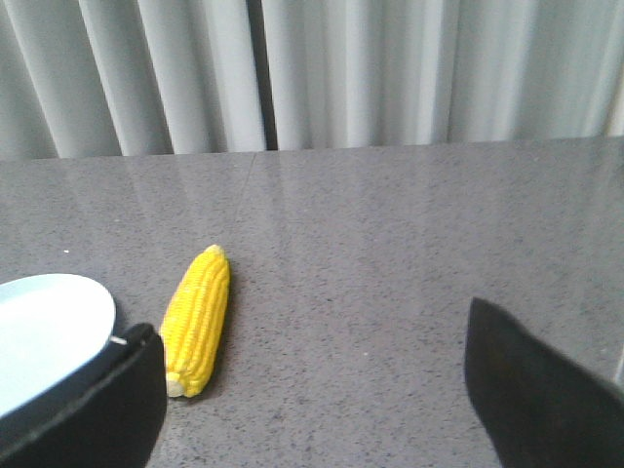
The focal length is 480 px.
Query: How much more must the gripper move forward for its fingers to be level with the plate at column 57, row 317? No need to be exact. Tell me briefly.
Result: Looks like 312 mm.
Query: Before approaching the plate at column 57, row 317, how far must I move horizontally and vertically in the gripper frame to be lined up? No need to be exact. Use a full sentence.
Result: Move the gripper 252 mm to the left and 182 mm down.
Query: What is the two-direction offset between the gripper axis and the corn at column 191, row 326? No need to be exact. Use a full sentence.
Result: The gripper should go 101 mm to the left and 146 mm down.
